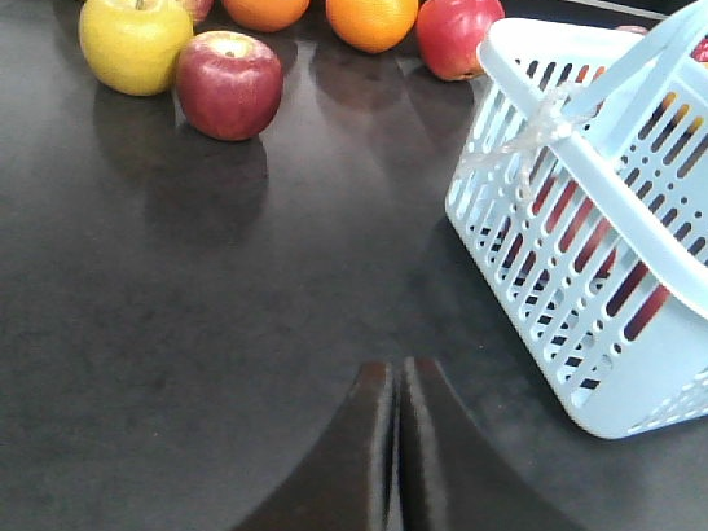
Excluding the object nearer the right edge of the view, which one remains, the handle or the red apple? The red apple
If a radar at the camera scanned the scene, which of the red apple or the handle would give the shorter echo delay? The handle
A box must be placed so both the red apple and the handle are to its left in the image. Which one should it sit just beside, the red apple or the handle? The handle
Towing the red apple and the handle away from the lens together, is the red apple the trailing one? No
